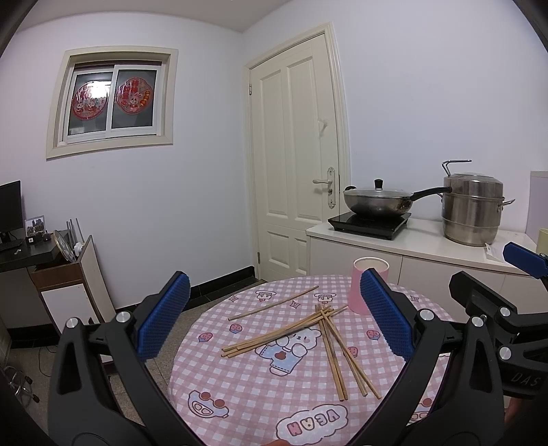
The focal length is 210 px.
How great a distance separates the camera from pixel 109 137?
1126 millimetres

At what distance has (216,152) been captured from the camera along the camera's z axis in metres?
1.668

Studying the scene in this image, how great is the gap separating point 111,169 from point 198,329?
4.417 feet

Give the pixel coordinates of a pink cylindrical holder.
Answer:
(356, 291)

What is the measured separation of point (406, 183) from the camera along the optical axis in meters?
0.947

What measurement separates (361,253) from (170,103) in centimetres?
162.6

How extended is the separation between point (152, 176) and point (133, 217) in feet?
1.081

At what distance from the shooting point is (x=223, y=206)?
176.6cm

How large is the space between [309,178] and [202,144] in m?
0.895

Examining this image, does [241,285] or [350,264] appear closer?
[350,264]

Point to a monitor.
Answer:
(10,209)

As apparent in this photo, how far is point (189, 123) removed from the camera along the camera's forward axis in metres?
1.479

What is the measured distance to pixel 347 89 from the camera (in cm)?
107.5

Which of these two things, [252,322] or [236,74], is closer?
[252,322]

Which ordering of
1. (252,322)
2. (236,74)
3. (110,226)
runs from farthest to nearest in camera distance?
(236,74) > (110,226) > (252,322)

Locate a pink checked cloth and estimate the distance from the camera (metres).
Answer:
[246, 388], 0.234 metres

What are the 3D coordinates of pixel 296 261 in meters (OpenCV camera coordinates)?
(0.159, 0.396, 1.633)

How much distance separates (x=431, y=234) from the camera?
0.663 metres

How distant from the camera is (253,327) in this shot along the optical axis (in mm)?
386

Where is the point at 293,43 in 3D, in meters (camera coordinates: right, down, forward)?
(0.132, -1.290, 1.253)
